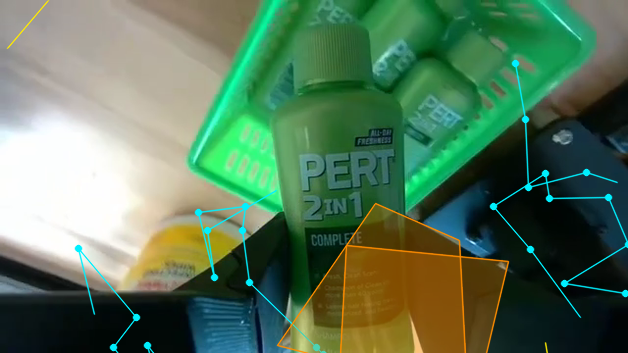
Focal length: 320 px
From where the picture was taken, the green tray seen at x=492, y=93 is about 14.5 cm away.
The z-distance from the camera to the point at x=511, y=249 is 19.1 cm.
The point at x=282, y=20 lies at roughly 14.4 cm from the camera.
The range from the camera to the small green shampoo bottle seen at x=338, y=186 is 7.9 cm.
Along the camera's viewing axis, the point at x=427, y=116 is 15.2 cm out.
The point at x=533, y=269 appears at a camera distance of 17.8 cm.
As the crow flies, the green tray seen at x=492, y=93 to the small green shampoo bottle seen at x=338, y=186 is 10.9 cm.
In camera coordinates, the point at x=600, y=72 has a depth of 18.0 cm.
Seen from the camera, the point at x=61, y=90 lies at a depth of 22.0 cm.
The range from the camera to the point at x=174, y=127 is 22.8 cm.
